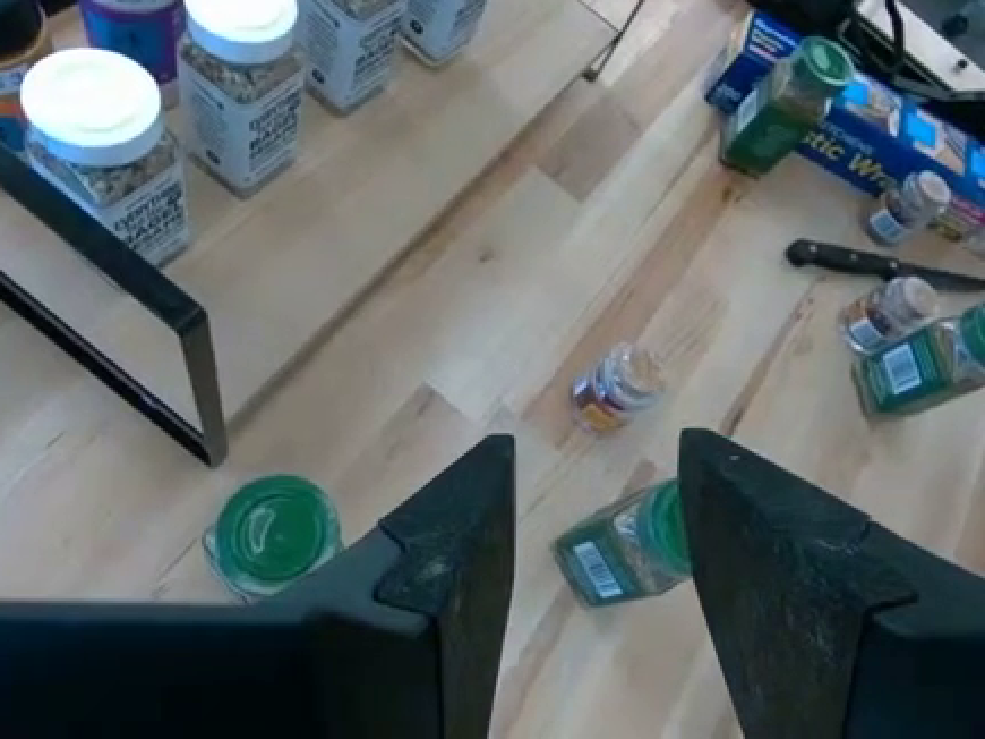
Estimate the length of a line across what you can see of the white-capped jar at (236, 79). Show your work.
Actual span ≈ 5.3 cm
Edge pixels: (180, 79), (302, 79)
Span in the image = 302 - 180 = 122 px
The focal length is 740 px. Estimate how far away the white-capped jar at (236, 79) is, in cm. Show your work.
Distance = focal length * actual span / span in the image = 740 * 5.3 / 122 = 32.1 cm
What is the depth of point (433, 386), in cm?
42.6
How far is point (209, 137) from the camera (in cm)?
35.1
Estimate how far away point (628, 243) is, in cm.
51.8
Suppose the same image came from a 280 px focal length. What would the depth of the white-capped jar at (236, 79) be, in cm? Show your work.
Distance = focal length * actual span / span in the image = 280 * 5.3 / 122 = 12.2 cm
